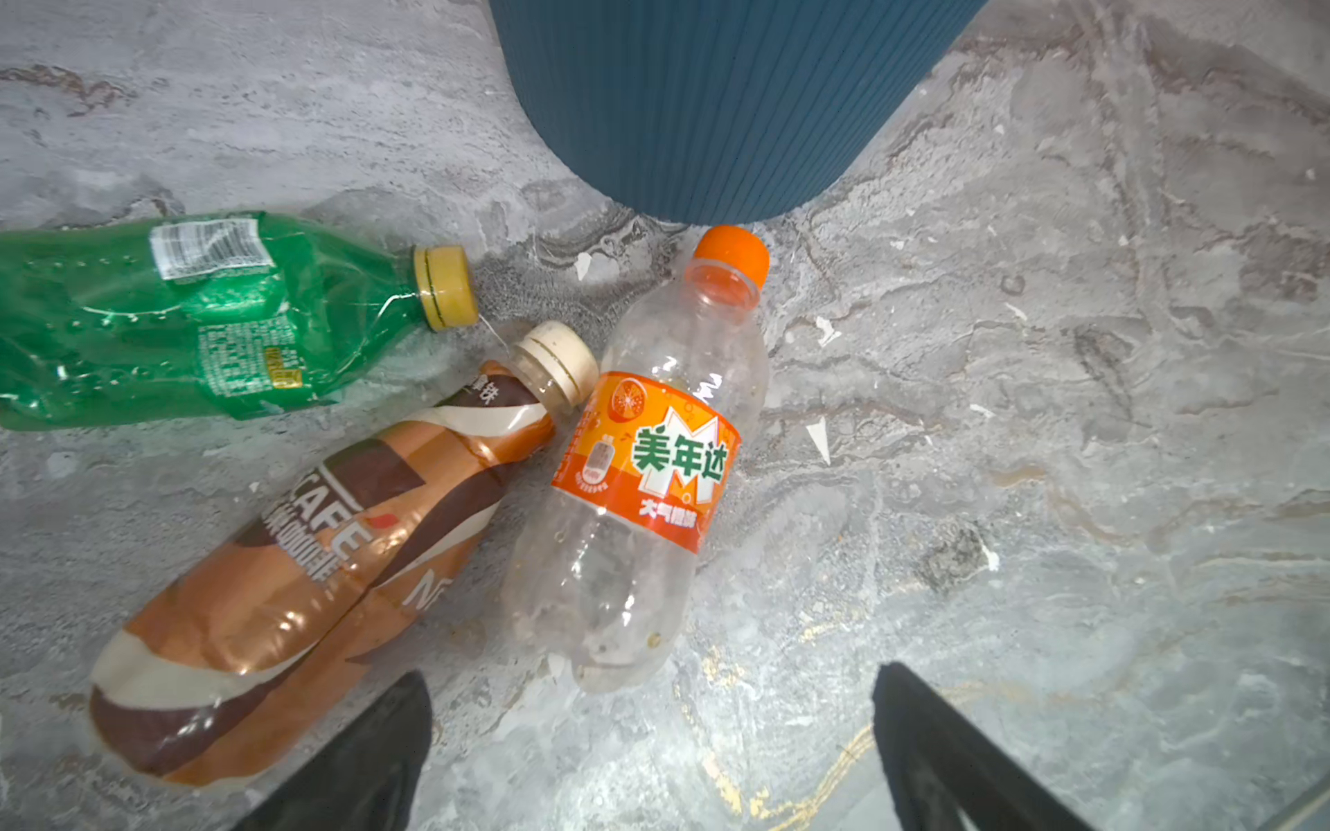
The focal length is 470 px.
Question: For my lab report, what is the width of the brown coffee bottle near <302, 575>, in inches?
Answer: 2.0 in

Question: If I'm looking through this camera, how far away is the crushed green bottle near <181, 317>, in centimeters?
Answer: 15.8 cm

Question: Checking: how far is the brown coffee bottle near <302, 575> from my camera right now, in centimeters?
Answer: 12.9 cm

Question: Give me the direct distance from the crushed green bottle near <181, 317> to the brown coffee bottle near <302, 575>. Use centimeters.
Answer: 10.1 cm

